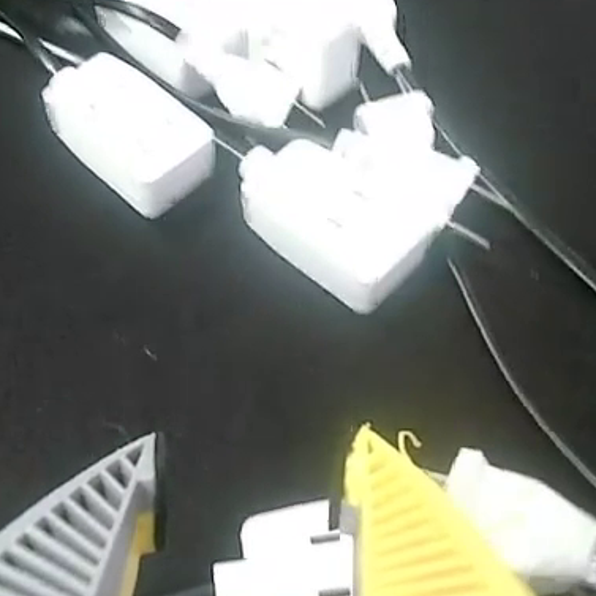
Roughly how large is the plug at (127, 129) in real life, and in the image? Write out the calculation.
Real size ≈ 5.6 cm
Endpoints: (60, 70), (194, 187)
Apparent size = √((194 - 60)² + (187 - 70)²) = 178 px
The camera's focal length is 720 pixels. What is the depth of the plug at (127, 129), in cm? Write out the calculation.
Depth = focal length · real size / apparent size = 720 · 5.6 / 178 = 22.7 cm
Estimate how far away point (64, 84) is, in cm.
22.1
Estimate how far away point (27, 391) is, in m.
0.190
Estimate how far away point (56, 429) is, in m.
0.185
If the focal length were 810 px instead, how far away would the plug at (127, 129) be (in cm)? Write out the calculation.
Depth = focal length · real size / apparent size = 810 · 5.6 / 178 = 25.5 cm
